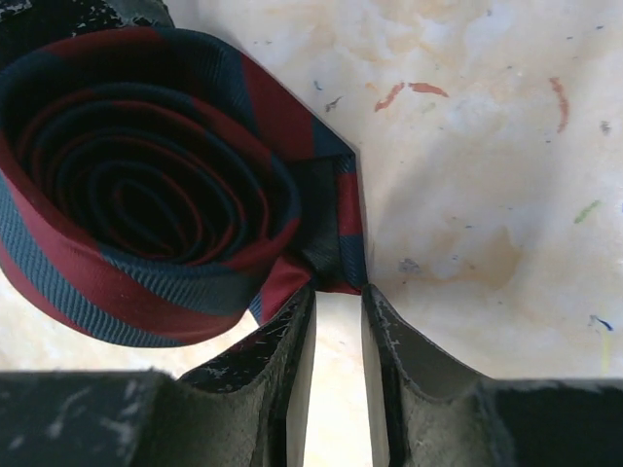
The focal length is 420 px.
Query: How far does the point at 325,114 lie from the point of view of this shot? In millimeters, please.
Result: 136 mm
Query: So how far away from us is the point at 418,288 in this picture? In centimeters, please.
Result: 13.9 cm
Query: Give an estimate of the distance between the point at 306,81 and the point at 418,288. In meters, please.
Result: 0.077 m
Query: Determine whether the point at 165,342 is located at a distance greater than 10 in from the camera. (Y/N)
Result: N
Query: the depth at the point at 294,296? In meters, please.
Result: 0.133 m
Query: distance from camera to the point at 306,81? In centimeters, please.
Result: 13.5 cm
